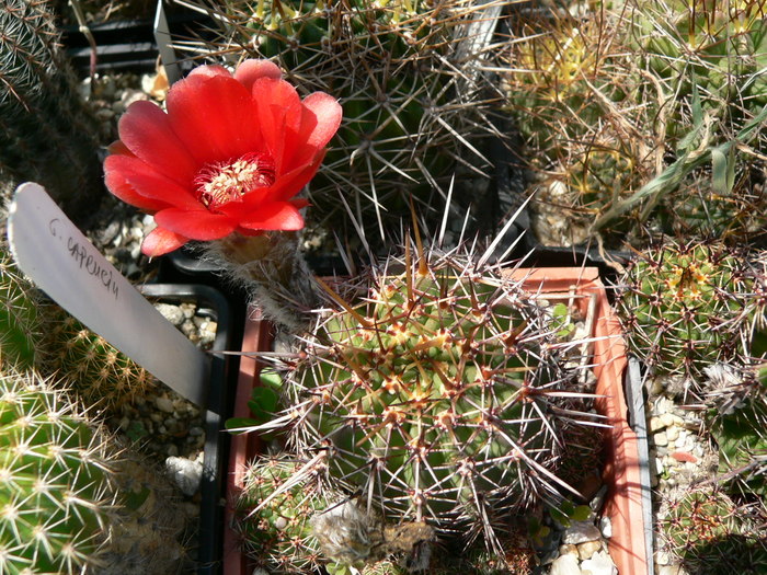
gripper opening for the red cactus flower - 2 in
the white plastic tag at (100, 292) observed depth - 9 in
